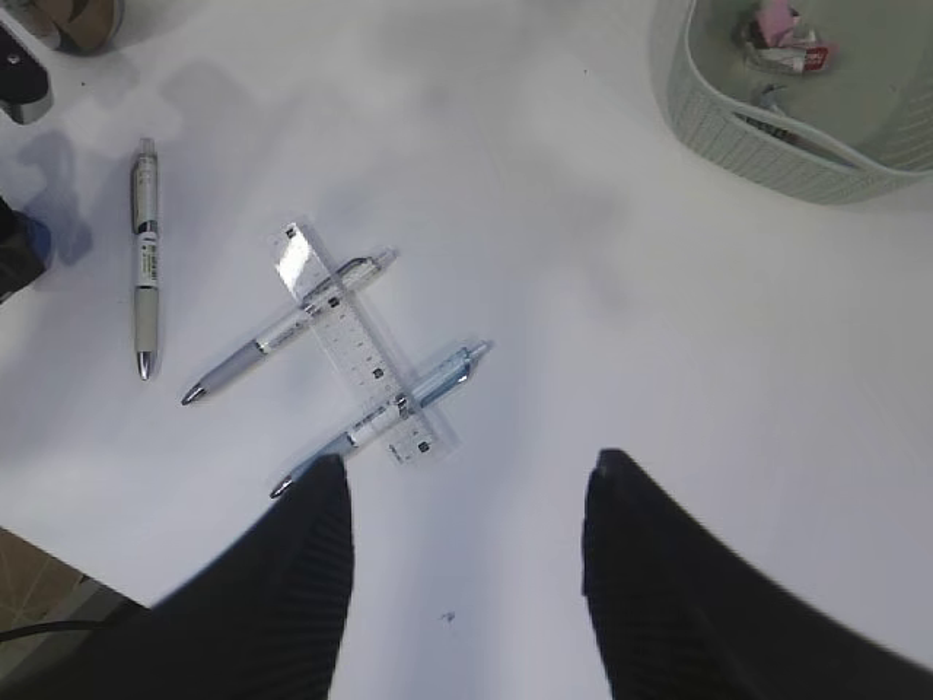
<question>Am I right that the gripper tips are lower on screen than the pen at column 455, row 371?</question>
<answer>Yes.</answer>
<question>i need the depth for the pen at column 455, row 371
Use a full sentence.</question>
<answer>The z-distance from the camera to the pen at column 455, row 371 is 16.3 in.</answer>
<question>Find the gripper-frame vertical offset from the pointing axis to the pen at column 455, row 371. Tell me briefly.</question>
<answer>Go 4.9 in down.</answer>
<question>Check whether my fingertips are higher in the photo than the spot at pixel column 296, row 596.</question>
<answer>Yes.</answer>
